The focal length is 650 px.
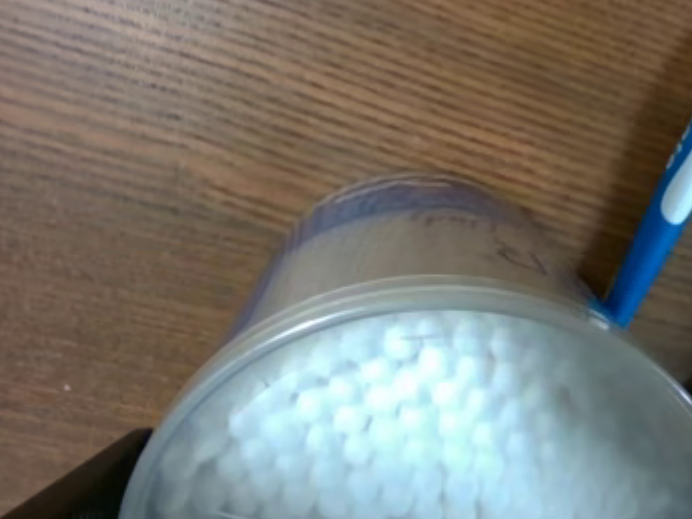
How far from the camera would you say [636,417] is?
8.1cm

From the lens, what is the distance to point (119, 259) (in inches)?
6.56

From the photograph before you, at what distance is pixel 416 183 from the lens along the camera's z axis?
149 mm

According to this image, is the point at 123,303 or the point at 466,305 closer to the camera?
the point at 466,305

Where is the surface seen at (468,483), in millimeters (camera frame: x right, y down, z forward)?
(17, 31, 89)

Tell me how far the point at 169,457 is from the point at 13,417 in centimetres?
11.6

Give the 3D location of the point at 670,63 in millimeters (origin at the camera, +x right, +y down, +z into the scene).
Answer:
(74, -45, 138)

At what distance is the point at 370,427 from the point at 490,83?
0.296 feet

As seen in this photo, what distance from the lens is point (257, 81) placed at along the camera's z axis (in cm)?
15.0

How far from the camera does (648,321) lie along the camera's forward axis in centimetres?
15.9

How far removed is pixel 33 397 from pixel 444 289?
14.2 centimetres

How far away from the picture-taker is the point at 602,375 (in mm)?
79

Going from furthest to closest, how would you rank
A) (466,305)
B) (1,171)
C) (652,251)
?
(1,171), (652,251), (466,305)

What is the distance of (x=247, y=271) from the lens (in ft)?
0.539

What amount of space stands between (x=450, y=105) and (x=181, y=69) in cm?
6.1

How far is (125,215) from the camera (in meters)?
0.163

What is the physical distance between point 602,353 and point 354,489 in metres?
0.038

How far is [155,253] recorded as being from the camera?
0.165m

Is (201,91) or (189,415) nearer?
(189,415)

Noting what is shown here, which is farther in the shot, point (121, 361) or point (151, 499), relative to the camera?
point (121, 361)

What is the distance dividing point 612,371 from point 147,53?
12.1 cm

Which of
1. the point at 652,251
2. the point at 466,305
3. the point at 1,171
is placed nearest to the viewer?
the point at 466,305

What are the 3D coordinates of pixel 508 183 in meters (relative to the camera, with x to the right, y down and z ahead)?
(0.039, -0.018, 0.151)
